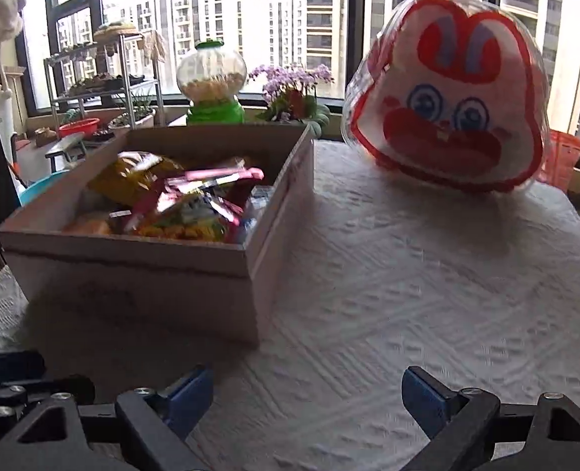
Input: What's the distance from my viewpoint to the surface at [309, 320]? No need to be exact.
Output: 9 in
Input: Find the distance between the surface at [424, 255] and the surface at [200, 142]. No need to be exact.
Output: 9 in
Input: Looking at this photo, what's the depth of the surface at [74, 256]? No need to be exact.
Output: 8 in
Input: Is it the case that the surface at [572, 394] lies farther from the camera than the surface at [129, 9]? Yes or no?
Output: no
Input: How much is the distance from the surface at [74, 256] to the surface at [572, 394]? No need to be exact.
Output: 12 in
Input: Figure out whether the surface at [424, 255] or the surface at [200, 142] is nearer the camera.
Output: the surface at [424, 255]
